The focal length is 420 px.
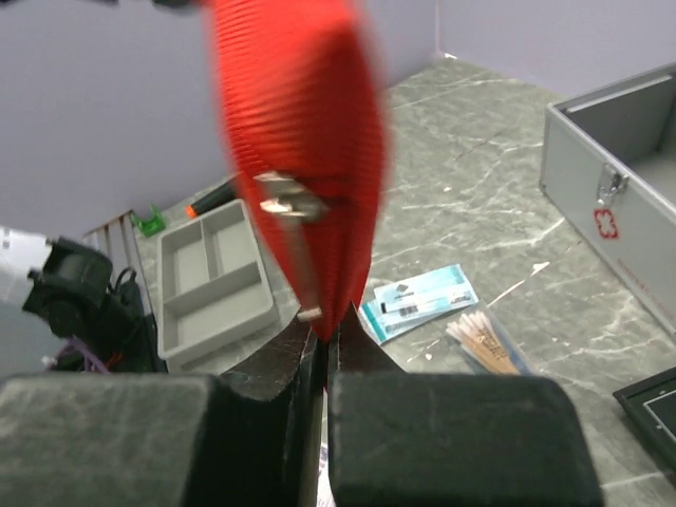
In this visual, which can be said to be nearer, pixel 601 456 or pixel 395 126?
pixel 601 456

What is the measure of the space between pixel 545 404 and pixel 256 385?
5.0cm

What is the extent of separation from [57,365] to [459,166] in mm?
617

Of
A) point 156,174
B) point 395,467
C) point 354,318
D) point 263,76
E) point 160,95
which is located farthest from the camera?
point 156,174

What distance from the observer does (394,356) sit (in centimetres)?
43.0

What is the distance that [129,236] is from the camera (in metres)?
0.71

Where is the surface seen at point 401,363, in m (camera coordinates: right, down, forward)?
(0.057, 0.114, 0.422)

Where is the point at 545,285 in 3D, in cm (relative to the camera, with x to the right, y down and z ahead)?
(21.2, 3.7, 43.9)

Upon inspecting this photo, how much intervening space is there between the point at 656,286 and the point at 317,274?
39.5cm

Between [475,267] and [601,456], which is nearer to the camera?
[601,456]

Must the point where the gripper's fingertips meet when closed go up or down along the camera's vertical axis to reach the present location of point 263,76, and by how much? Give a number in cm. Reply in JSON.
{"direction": "up", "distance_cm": 5.2}

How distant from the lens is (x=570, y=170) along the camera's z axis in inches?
17.43

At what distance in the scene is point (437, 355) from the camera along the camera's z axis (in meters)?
0.42

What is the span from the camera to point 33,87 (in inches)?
23.15

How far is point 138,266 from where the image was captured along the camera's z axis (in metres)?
0.65

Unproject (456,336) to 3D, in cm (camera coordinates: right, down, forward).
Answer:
(11.2, 8.6, 41.8)

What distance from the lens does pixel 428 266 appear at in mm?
498

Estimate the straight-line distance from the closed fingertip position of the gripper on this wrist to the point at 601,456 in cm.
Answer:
30.7

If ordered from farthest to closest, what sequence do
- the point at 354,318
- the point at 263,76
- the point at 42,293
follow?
the point at 42,293 > the point at 354,318 > the point at 263,76

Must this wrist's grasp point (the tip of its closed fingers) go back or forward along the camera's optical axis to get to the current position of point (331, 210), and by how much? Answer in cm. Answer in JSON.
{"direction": "back", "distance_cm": 6.3}

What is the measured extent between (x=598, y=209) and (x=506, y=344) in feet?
0.55

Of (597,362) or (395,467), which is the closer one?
(395,467)

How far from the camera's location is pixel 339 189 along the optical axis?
0.09m

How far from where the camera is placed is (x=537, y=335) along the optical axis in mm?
405

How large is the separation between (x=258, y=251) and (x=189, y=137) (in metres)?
0.32

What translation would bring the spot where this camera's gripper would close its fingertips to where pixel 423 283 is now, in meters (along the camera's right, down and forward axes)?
(0.093, 0.018, 0.326)

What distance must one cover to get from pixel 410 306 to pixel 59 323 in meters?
0.38
